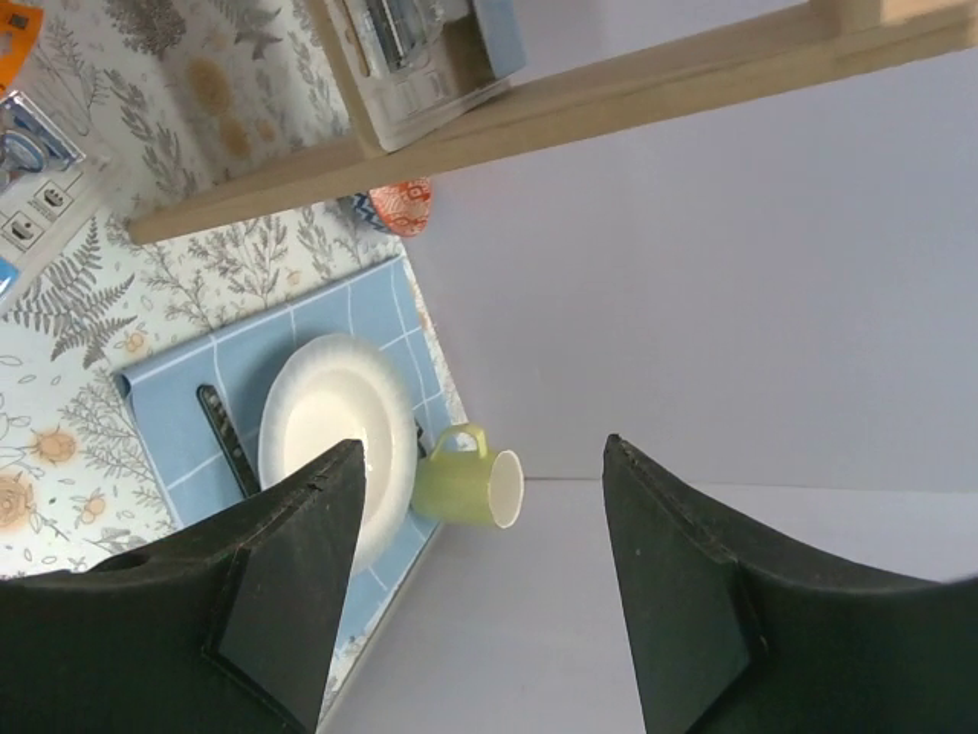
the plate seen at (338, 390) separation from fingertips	424 mm.
